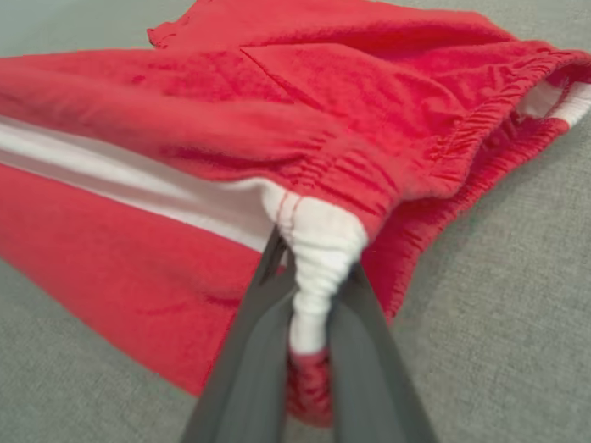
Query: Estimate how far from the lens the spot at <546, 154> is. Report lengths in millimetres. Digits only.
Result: 189
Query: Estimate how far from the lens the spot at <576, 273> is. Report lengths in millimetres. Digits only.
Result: 156
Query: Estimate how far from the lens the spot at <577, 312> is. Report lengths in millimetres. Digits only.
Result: 149
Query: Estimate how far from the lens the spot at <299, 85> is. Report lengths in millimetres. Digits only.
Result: 204
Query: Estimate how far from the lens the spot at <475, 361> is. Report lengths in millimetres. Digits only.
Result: 148
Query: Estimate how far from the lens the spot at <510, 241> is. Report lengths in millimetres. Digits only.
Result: 169
